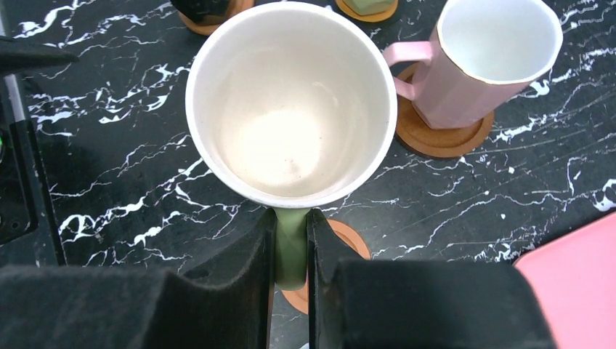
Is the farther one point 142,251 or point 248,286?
point 142,251

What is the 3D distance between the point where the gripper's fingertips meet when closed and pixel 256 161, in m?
0.03

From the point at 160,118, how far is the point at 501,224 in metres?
0.37

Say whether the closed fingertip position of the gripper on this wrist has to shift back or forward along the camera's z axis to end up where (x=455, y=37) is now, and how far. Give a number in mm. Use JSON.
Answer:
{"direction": "forward", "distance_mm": 81}

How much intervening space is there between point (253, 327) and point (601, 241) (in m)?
0.37

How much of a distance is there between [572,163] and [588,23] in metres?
0.17

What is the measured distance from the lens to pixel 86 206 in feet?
1.05

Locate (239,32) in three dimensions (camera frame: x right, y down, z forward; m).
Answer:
(-0.027, -0.057, 0.124)

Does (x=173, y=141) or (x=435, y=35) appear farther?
(x=173, y=141)

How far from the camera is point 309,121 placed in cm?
16.4

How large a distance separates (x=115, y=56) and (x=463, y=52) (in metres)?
0.37

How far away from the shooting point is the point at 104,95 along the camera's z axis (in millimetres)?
350

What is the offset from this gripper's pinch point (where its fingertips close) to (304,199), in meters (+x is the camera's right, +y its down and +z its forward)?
(0.006, -0.009, -0.030)

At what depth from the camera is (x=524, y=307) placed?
1.22 inches

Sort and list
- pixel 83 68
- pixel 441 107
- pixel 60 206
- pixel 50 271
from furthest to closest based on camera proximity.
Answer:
1. pixel 83 68
2. pixel 60 206
3. pixel 441 107
4. pixel 50 271

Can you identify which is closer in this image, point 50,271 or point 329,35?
point 50,271

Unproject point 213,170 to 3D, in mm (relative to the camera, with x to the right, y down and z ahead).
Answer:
(-34, -3, 112)

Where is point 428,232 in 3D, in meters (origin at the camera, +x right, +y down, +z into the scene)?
(0.116, 0.053, 0.305)

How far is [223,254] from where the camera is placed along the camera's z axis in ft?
0.29

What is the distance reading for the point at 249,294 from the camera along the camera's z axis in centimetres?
6.6

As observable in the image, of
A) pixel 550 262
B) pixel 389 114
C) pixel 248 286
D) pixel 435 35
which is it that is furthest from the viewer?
pixel 550 262

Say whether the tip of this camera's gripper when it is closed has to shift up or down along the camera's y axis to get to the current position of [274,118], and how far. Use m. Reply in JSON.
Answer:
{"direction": "up", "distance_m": 0.048}

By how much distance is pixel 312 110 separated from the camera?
16.1 centimetres

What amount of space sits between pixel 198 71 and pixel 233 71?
0.02m

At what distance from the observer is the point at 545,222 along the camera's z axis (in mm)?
304

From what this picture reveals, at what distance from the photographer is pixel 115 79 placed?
0.35 metres

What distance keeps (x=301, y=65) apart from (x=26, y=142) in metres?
0.36
